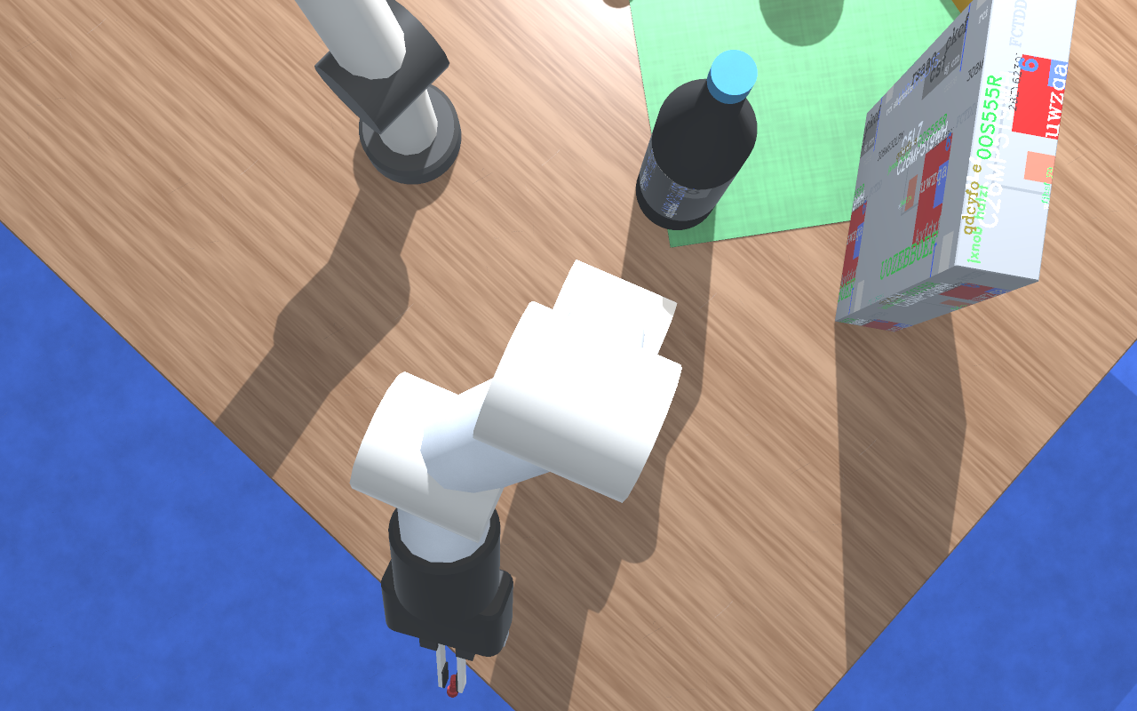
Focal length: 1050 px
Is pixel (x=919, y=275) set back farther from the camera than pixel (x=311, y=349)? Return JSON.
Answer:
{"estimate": false}
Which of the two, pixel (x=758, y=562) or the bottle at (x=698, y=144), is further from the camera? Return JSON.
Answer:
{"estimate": "pixel (x=758, y=562)"}
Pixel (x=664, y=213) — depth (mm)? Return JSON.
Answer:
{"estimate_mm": 917}
